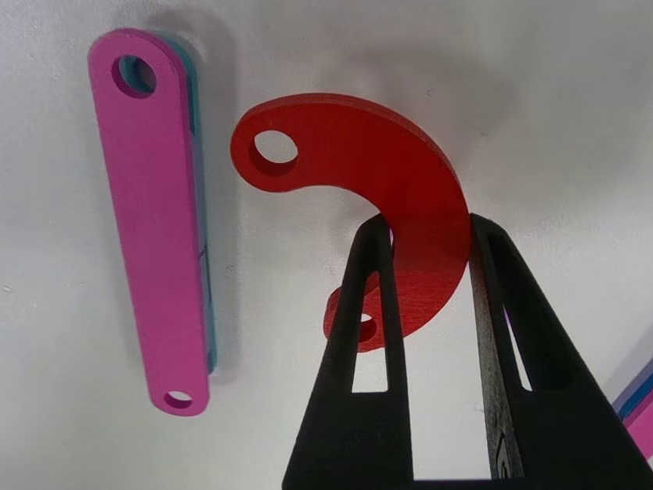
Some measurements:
If the red C-shaped curve were turned to face the pink strip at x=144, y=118, would it be facing to the left or right in the photo?
[A] right [B] left
B
As a shutter curtain closes across the frame starting from the left, which is hidden last, the red C-shaped curve or the pink strip?
[A] the red C-shaped curve [B] the pink strip
A
